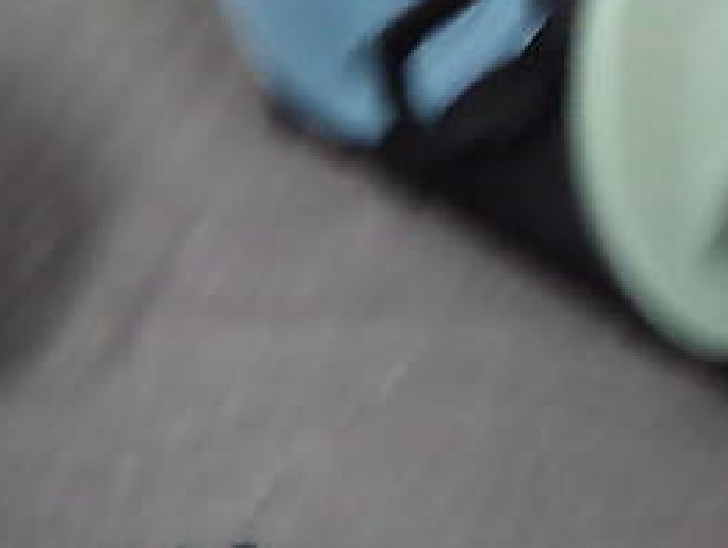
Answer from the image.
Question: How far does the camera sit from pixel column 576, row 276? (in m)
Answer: about 0.492 meters

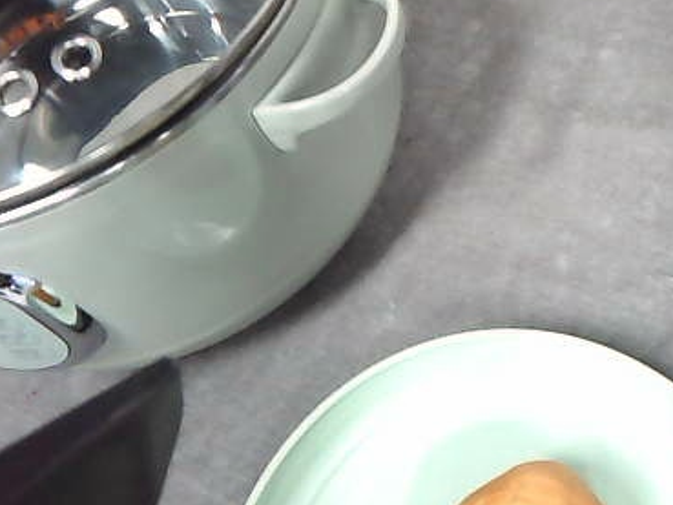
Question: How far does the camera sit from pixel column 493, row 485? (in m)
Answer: about 0.274 meters

